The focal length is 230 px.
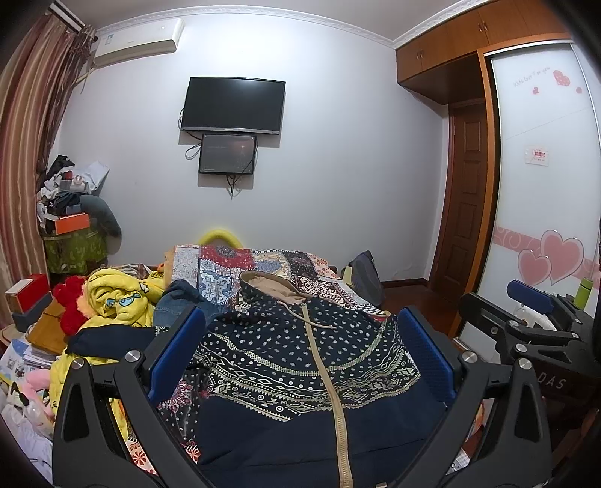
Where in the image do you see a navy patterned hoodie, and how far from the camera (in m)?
[301,360], 0.459 m

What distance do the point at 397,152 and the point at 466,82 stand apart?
3.397 feet

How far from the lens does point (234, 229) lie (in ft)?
5.480

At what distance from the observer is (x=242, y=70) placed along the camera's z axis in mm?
1366

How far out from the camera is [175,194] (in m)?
1.463

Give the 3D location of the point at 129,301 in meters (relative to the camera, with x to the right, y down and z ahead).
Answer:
(-0.492, 0.167, 0.504)

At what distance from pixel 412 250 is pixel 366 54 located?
208.8cm

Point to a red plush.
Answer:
[71,304]

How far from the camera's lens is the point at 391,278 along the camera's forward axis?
226.6 centimetres

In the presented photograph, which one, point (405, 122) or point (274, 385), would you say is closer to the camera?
point (274, 385)

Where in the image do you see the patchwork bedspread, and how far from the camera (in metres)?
(232, 270), 0.911 metres

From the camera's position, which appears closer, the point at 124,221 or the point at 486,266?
the point at 486,266

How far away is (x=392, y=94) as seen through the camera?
1751 mm

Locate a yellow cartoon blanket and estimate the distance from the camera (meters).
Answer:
[120, 300], 0.492 meters

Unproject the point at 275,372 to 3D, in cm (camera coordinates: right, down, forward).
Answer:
(-5.5, 26.7, 41.7)

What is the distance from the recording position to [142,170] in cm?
132.9

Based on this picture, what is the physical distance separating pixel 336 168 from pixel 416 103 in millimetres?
1233

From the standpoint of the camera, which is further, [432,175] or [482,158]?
[432,175]

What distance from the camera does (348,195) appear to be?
187.0 cm

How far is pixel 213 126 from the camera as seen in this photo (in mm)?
1367

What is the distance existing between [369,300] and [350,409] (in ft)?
5.010
